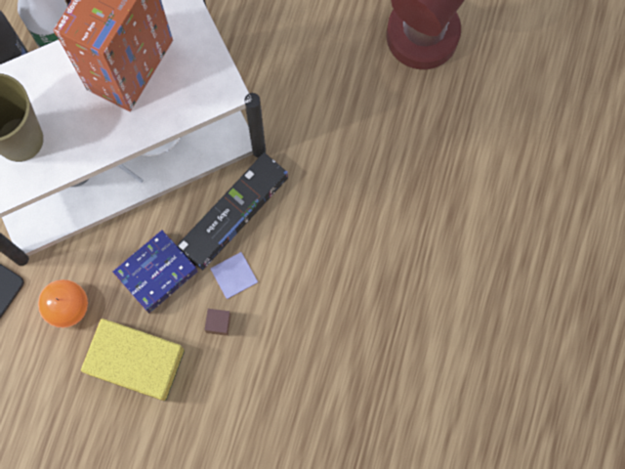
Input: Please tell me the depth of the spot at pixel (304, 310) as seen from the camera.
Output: 4.4 feet
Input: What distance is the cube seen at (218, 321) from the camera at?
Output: 4.3 feet
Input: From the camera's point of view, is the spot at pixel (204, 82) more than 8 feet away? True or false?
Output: False
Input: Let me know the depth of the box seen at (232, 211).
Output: 4.4 feet
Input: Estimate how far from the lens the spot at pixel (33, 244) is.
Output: 4.4 feet
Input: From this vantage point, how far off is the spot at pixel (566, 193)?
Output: 4.6 feet
